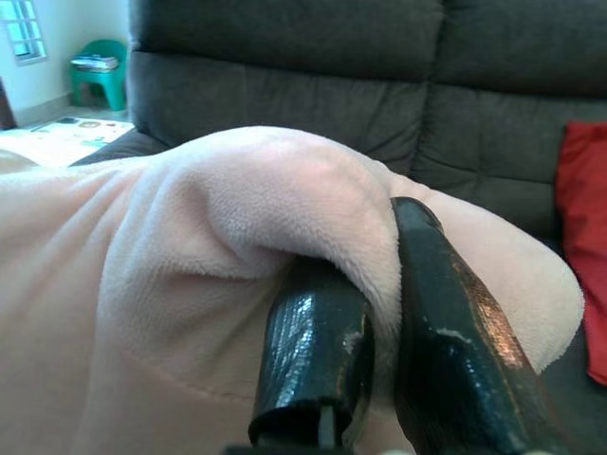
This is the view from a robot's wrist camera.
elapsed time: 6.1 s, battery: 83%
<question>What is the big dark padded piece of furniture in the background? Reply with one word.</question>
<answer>Sofa</answer>
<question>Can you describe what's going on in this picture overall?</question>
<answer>Two black gripper fingers are holding a fold of soft, pale pink fabric. Behind it is a dark sofa with something red at the right edge. A green plastic seat stands in the far left corner, near a window.</answer>
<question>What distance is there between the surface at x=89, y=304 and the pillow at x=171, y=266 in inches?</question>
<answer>1.6</answer>
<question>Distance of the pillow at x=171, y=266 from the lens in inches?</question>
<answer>2.8</answer>
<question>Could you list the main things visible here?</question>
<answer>Pink fabric, black gripper fingers, dark sofa, red cushion or cloth, green plastic seat, window</answer>
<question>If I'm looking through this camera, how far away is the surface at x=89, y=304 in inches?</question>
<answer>3.8</answer>
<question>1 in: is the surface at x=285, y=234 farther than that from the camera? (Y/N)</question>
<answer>Y</answer>
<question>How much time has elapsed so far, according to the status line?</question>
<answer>6.1 s</answer>
